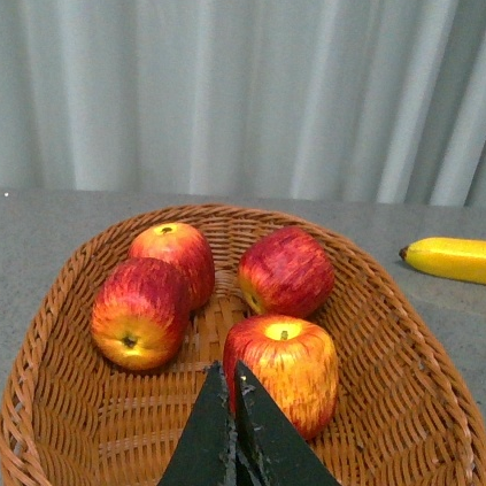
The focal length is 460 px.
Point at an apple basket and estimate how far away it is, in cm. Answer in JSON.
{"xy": [90, 431], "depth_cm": 26.8}
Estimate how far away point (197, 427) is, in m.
0.076
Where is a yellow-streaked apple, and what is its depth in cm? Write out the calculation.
Pixel: (140, 310)
Opposite edges: (123, 367), (158, 260)
Apparent size = √((158 - 123)² + (367 - 260)²) = 113 px
Actual size ≈ 7.6 cm
Depth = focal length × actual size / apparent size = 460 × 7.6 / 113 = 30.9 cm
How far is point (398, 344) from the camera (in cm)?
28.2
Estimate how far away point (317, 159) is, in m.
0.613
